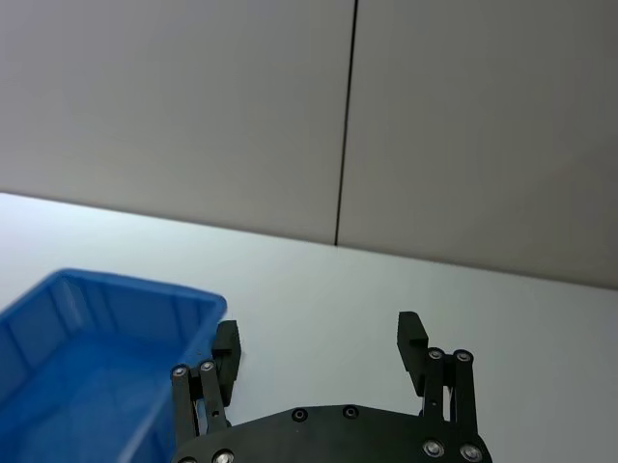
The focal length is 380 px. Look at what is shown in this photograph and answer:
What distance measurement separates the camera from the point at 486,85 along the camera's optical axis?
1.360 ft

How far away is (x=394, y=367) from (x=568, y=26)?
37.8 cm

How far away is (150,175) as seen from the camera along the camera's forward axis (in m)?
0.584

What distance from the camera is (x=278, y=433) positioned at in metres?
0.107

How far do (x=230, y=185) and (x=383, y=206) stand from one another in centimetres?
22.3

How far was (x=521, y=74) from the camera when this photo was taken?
40.1 centimetres

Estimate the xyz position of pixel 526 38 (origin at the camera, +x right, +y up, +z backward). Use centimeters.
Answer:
(22.5, 19.8, -38.5)

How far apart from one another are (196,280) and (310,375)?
19.9 centimetres

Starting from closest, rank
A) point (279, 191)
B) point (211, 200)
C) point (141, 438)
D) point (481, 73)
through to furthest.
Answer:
point (141, 438)
point (481, 73)
point (279, 191)
point (211, 200)

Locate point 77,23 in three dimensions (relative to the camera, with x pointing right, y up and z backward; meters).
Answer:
(-0.303, 0.276, -0.499)

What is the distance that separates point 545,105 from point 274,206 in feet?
1.161

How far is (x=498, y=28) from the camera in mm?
387

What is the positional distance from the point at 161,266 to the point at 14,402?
0.697ft

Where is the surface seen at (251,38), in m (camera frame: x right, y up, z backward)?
(-0.066, 0.233, -0.454)

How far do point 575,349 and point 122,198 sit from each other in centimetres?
64.7

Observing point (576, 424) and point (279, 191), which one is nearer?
point (576, 424)

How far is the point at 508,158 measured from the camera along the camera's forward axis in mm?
445

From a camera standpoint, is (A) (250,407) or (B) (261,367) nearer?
(A) (250,407)

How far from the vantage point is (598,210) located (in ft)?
1.462

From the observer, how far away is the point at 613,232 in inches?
17.83

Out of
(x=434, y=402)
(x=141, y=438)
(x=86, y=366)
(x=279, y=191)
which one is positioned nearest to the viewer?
(x=434, y=402)

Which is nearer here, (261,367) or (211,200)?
(261,367)

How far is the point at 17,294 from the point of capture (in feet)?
1.469
